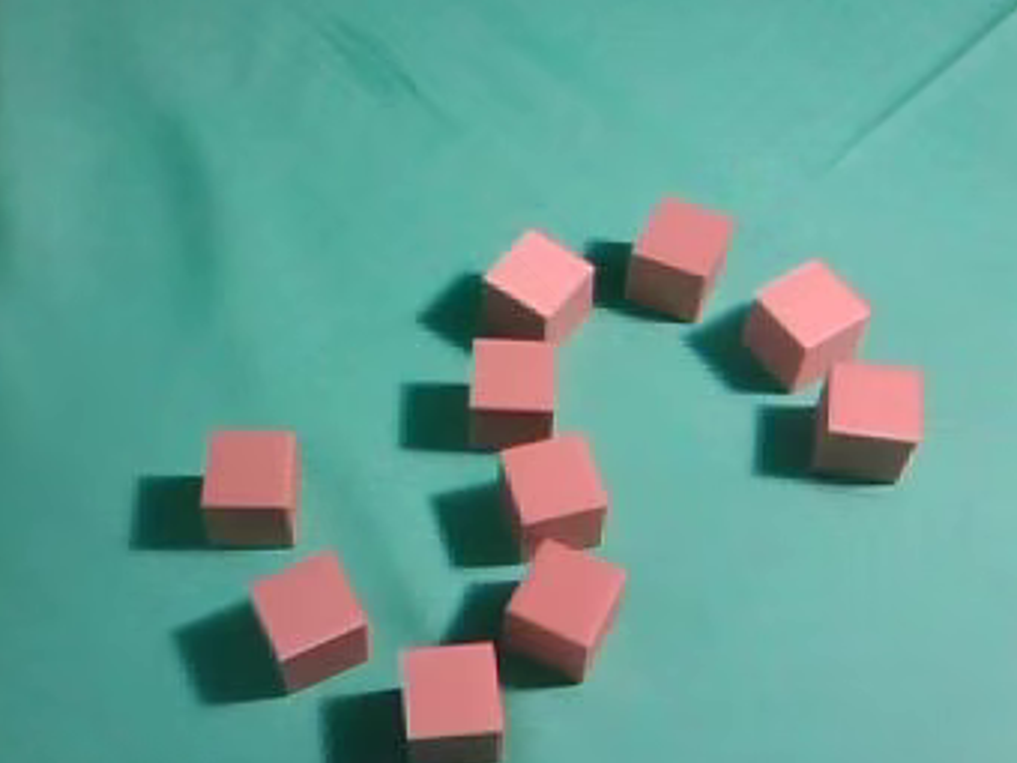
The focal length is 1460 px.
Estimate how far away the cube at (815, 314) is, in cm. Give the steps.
True span ≈ 4.1 cm
Endpoints: (764, 366), (844, 286)
Span in the image = √((844 − 764)² + (366 − 286)²) = 113 px
Depth = focal length × true span ÷ span in the image = 1460 × 4.1 ÷ 113 = 53.0 cm
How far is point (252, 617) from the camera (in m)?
0.509
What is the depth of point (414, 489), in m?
0.535
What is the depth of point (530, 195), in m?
0.613
